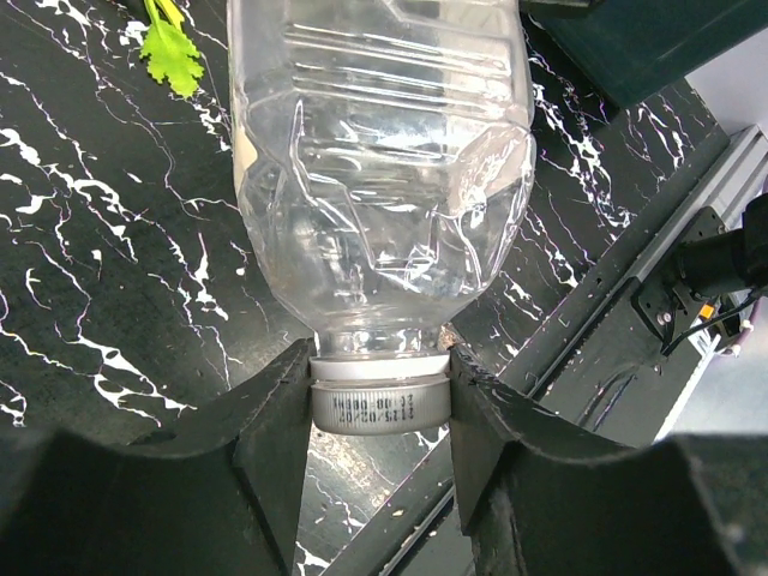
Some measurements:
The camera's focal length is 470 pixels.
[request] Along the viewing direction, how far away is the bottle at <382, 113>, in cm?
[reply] The bottle at <382, 113> sits about 11.2 cm away.
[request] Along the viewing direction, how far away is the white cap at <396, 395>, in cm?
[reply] The white cap at <396, 395> sits about 11.4 cm away.
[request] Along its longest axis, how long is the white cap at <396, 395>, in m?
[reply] Roughly 0.036 m at its longest.
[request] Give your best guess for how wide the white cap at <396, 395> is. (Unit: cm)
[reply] About 1.8 cm.
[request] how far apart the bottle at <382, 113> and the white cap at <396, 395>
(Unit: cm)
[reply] Around 6.8 cm.
